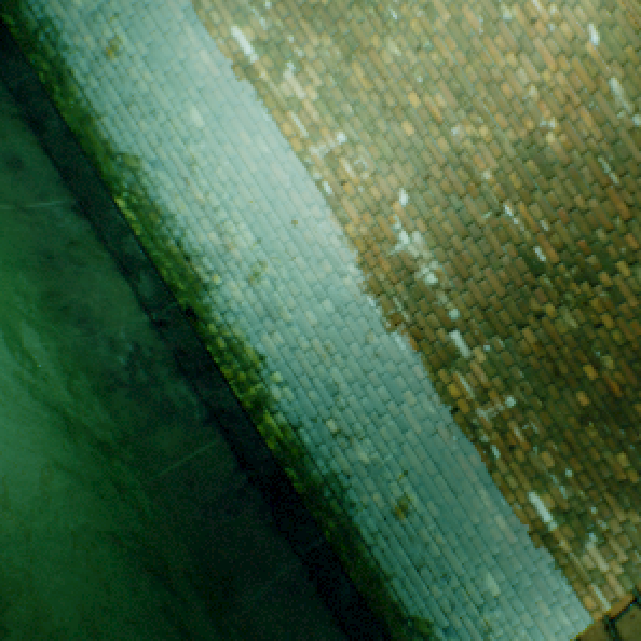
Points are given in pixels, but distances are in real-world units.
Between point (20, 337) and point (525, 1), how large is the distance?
14.5 feet

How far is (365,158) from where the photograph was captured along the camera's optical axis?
20.3ft

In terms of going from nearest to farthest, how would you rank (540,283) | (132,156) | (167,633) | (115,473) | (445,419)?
1. (167,633)
2. (115,473)
3. (540,283)
4. (445,419)
5. (132,156)

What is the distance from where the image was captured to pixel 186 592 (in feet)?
17.0

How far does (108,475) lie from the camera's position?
5.21 meters

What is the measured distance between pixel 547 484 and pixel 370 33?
14.0ft

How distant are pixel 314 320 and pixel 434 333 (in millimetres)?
1109

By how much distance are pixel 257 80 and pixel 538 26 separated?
8.62 ft

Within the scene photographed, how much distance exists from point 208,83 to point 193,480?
3.55 meters

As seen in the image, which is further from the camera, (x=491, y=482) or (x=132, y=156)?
(x=132, y=156)

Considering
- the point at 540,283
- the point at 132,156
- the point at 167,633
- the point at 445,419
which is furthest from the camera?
the point at 132,156

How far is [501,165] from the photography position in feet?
18.5

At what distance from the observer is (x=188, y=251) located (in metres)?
6.60

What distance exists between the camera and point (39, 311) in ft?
18.6

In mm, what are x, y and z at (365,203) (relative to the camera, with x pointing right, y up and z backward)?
(444, 1061, -6216)

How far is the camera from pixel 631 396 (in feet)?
18.2

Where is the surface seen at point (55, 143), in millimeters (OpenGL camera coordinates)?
(-2371, 1639, -6725)

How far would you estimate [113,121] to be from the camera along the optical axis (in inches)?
265

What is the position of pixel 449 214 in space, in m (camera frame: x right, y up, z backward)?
(1.17, 0.94, -5.98)

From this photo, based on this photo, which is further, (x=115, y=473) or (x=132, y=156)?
(x=132, y=156)

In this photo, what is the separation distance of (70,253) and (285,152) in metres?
2.05

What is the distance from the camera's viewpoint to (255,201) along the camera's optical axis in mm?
6457
